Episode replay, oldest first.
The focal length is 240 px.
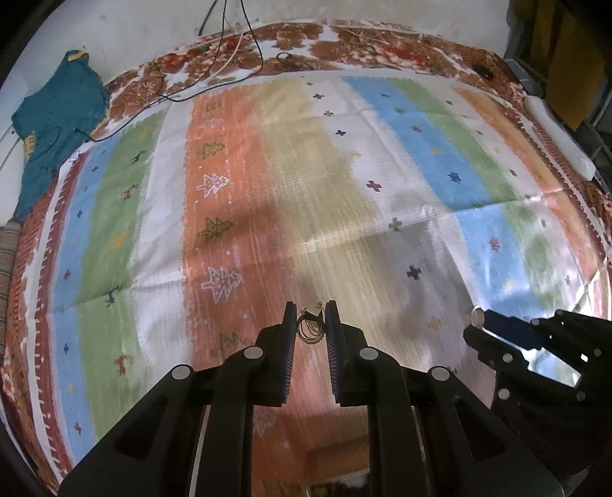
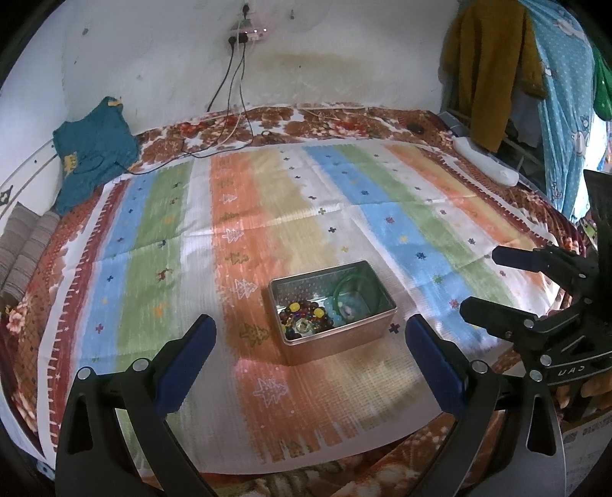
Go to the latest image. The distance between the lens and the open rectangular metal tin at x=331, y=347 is 264 mm.
